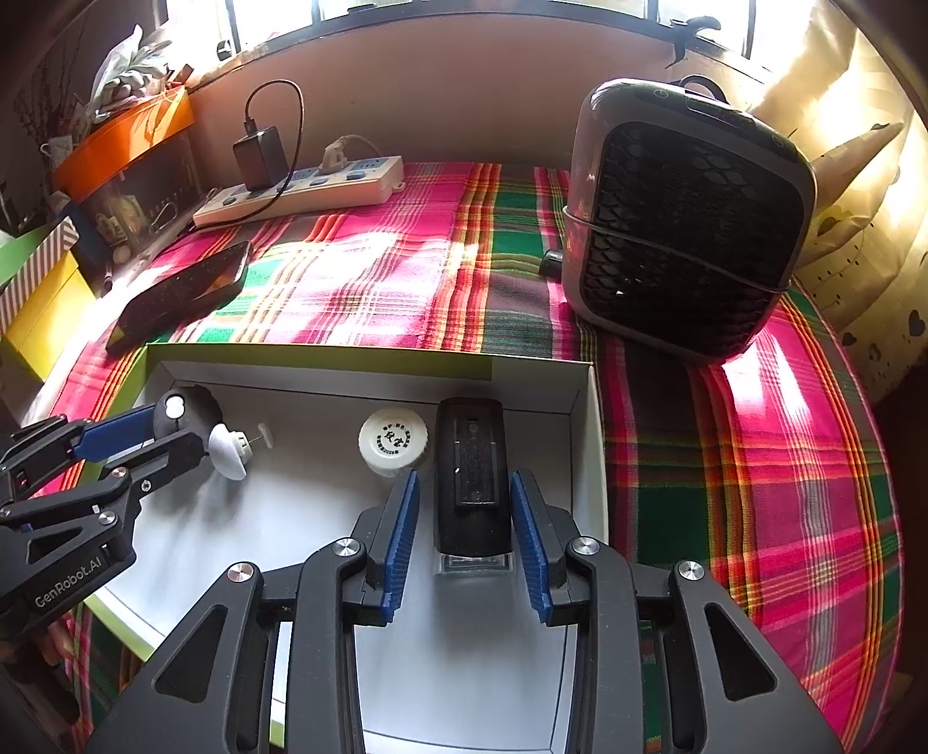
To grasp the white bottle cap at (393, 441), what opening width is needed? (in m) The white bottle cap at (393, 441): about 0.027m.
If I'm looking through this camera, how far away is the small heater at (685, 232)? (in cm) 11.6cm from the camera.
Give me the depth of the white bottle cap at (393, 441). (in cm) Depth: 12.8cm.
